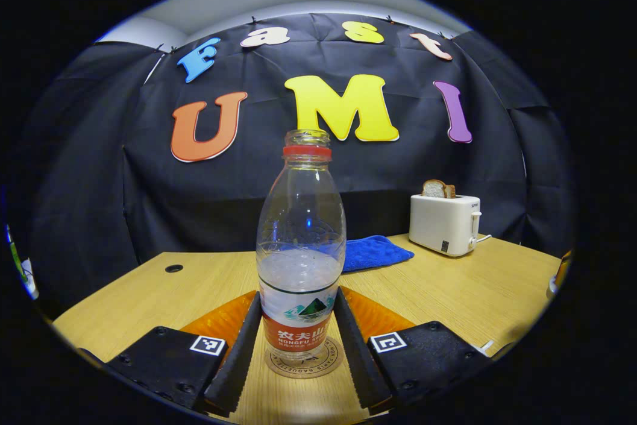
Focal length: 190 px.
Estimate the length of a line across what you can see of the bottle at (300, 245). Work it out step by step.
True size ~ 5.3 cm
Endpoints: (256, 245), (345, 245)
Apparent size = 345 - 256 = 89 px
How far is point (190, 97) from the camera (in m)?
0.524
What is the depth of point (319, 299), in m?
0.104
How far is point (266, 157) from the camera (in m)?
0.536
